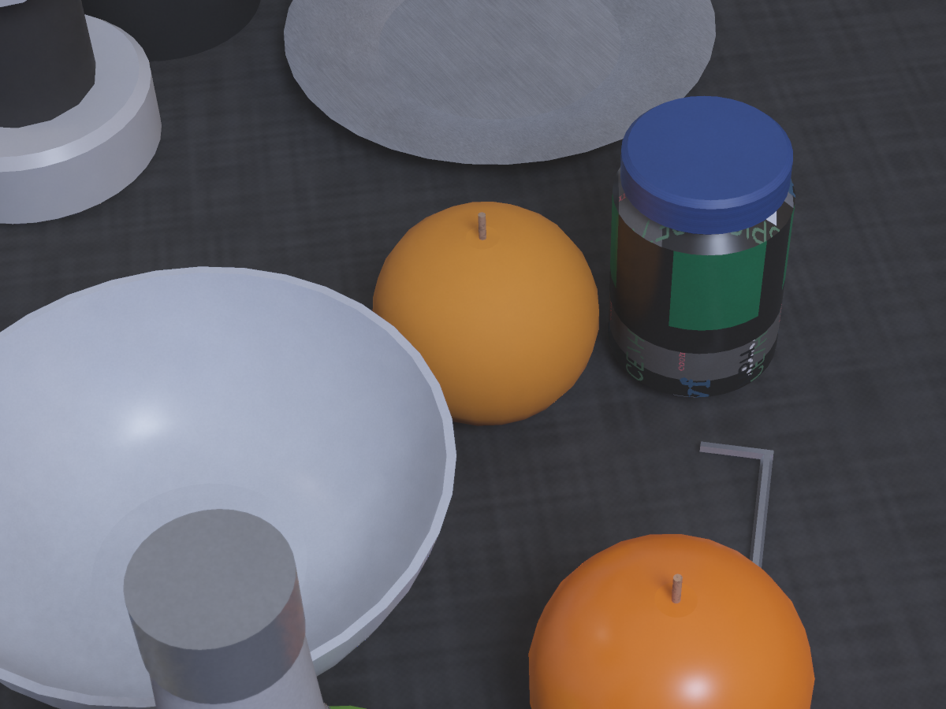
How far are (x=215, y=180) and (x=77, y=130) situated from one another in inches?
2.36

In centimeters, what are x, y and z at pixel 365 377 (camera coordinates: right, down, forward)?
(-3.6, 0.8, 60.9)

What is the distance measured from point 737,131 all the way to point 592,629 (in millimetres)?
188

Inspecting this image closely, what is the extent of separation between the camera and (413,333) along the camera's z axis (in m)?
0.601

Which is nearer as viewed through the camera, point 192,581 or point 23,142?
point 192,581

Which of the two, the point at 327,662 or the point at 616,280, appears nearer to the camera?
the point at 327,662

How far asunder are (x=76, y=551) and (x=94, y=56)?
0.229 meters

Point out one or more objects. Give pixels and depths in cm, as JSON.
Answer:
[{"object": "jar", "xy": [699, 245], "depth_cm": 59.0}, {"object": "bowl", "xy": [199, 432], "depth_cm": 63.1}]

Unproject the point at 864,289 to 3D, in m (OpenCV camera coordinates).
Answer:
(0.146, -0.024, 0.682)

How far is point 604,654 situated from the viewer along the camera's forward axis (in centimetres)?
49.5

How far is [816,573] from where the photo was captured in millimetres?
595

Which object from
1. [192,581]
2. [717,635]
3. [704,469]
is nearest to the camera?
[192,581]

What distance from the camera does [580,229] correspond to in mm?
710

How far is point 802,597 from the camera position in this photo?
0.589 m

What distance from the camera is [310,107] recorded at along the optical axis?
2.512ft

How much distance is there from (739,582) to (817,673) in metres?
0.079

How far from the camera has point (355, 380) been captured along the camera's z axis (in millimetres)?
612

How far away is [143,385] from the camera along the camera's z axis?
2.062ft
